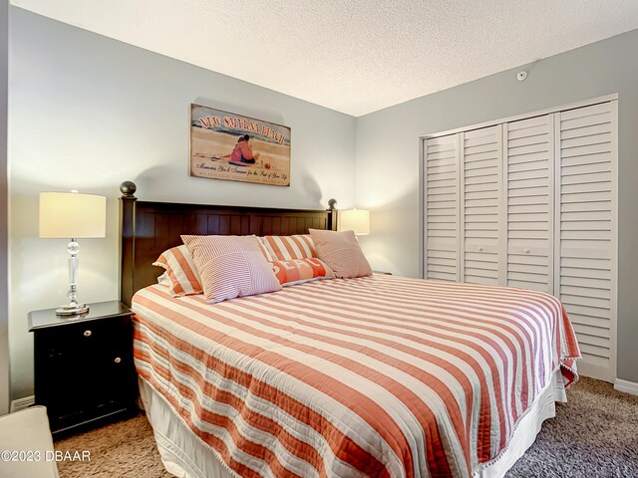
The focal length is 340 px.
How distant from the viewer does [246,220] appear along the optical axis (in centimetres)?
296

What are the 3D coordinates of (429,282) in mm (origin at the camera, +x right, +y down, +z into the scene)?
(848, 334, 2617)

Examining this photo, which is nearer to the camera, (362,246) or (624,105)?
(624,105)

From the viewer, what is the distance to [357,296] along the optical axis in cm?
207

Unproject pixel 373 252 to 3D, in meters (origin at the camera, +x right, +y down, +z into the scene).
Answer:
(0.63, 0.16, 3.97)

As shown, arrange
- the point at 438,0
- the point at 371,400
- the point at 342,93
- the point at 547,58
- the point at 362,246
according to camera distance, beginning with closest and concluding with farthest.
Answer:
the point at 371,400
the point at 438,0
the point at 547,58
the point at 342,93
the point at 362,246

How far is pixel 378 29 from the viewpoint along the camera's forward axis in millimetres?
2303

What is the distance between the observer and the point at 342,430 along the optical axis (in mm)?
801

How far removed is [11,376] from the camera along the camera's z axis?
6.68 ft

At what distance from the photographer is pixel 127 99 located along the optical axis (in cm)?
243

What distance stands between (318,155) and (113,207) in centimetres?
207

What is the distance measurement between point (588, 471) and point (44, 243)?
10.4 ft

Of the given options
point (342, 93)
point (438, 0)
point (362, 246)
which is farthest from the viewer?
point (362, 246)

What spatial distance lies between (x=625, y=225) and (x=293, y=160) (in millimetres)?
2724

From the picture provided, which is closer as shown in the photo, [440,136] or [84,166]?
[84,166]

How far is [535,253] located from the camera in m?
2.84

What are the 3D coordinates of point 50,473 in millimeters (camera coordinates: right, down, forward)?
(-783, 684, 991)

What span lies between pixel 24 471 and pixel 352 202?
11.6ft

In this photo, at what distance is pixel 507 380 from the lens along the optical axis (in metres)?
1.25

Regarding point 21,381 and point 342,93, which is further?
point 342,93

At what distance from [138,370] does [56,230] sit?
0.90m

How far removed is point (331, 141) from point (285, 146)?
2.25ft

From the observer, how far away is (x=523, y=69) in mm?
2811
